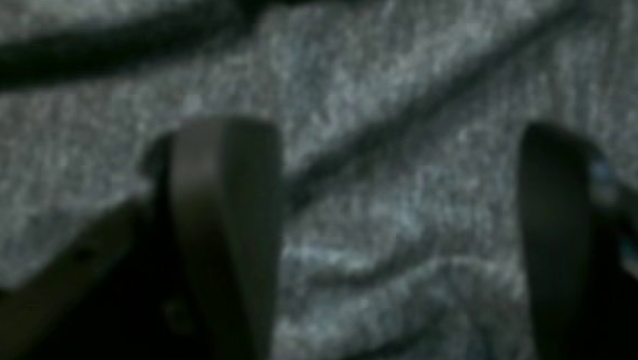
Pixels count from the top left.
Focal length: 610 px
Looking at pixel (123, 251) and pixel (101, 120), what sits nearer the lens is pixel (123, 251).
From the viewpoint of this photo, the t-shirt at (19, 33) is 6.9 inches away.
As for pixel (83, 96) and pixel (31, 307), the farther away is pixel (83, 96).
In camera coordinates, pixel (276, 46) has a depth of 6.7 inches.
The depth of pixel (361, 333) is 6.3 inches.
